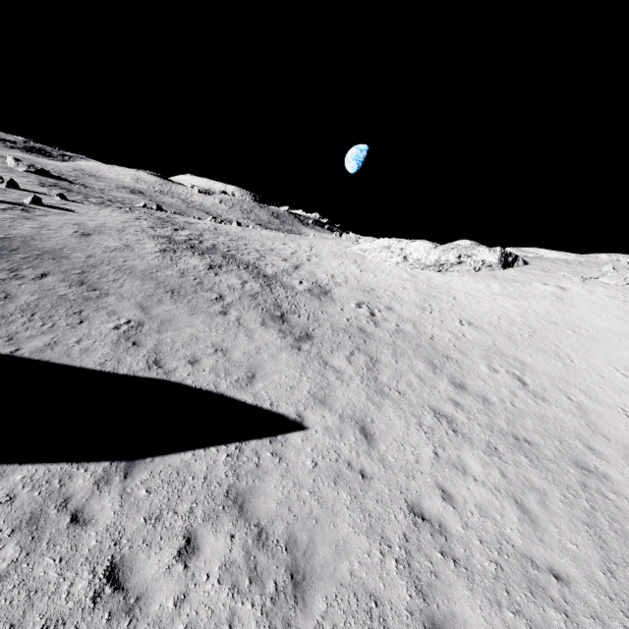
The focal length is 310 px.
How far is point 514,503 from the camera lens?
7.78 metres

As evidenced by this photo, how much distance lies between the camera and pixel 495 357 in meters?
14.7

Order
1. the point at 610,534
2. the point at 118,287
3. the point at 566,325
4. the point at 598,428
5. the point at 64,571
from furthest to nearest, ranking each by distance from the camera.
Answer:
the point at 566,325, the point at 118,287, the point at 598,428, the point at 610,534, the point at 64,571

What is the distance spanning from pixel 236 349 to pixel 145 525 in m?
6.49

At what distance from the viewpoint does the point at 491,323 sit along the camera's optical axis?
17938 millimetres

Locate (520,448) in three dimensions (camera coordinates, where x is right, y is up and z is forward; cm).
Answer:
(629, -410, 960)

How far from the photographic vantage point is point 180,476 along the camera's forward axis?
21.9ft

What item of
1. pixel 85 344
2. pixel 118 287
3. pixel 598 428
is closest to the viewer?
pixel 85 344

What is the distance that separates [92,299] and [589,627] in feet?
53.4

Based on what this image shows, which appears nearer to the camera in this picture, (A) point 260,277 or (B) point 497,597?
(B) point 497,597

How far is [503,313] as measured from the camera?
19406 mm

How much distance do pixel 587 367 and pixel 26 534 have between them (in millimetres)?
19403

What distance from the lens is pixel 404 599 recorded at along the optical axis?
5.46m

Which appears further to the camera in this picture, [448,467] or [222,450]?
[448,467]

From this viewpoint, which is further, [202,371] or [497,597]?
[202,371]

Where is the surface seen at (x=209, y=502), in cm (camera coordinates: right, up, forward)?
(-209, -375, 627)

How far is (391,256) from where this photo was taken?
2933cm

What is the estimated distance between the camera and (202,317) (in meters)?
13.2

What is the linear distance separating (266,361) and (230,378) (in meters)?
1.71

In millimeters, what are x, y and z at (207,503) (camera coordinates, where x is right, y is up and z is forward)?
(-2118, -3757, 6246)

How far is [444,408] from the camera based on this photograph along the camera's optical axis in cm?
1091

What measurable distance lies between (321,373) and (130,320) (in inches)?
289

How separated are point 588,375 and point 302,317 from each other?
12.9m
